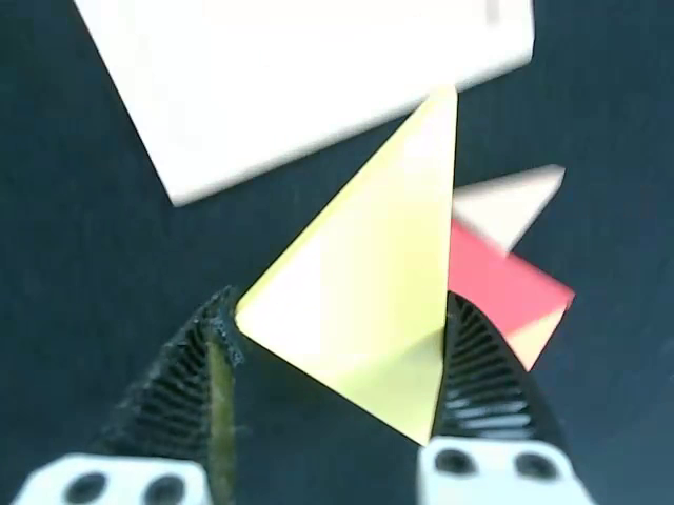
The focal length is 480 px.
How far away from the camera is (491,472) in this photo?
0.07m

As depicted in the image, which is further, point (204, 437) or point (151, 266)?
point (151, 266)

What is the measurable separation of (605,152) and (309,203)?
0.408 ft

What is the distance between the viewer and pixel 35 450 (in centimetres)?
16.5

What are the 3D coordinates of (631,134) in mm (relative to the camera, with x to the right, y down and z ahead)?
(122, -45, 195)

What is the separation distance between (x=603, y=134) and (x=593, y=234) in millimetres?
44

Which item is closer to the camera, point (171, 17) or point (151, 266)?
point (171, 17)

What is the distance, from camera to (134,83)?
13.1cm

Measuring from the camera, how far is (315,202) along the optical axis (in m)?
0.16

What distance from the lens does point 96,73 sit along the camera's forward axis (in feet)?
0.42

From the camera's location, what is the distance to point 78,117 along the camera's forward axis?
0.13 meters

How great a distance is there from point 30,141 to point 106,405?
9.2 cm

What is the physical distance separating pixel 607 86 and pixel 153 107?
0.16 meters

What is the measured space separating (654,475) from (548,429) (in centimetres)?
29.7

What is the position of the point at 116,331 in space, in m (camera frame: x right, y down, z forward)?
(-0.071, 0.029, 0.158)

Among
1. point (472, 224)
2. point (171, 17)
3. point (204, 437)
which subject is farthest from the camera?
point (472, 224)

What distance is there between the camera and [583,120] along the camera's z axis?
7.28 inches

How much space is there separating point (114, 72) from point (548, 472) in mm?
134

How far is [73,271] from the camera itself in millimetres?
147

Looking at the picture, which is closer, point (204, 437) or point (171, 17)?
point (204, 437)

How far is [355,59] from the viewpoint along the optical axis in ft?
0.48

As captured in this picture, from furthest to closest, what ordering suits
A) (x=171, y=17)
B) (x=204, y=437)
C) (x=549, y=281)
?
1. (x=549, y=281)
2. (x=171, y=17)
3. (x=204, y=437)

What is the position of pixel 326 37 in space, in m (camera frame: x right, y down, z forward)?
(-0.001, -0.062, 0.143)
